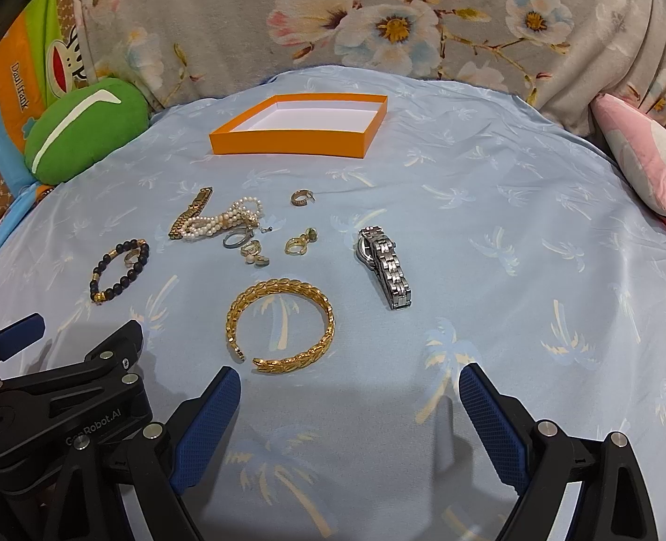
### From the camera, how far is pixel (129, 199)? Give it in m. Use a full sentence.
From where the picture was taken, pixel (129, 199) is about 0.285 meters away.

### If I'm looking through this camera, how far away is pixel (162, 295)? Give it in m. Use a full sentence.
From the viewpoint of this photo, pixel (162, 295) is 0.173 meters away.

### Okay, how far behind pixel (118, 377) does pixel (316, 358) sit? Give it in m. Use a full sentence.
Pixel (316, 358) is more remote from the camera than pixel (118, 377) by 0.054 meters.

### distance from pixel (287, 156) to pixel (162, 295)? Give it in m. Use a full sentence.
A string stretched from pixel (287, 156) to pixel (162, 295) would measure 0.216 meters.

### Based on this photo, what's the distance between pixel (137, 202) and pixel (161, 324)? Give it in m. Use a full sentence.
From pixel (137, 202) to pixel (161, 324) it is 0.204 meters.

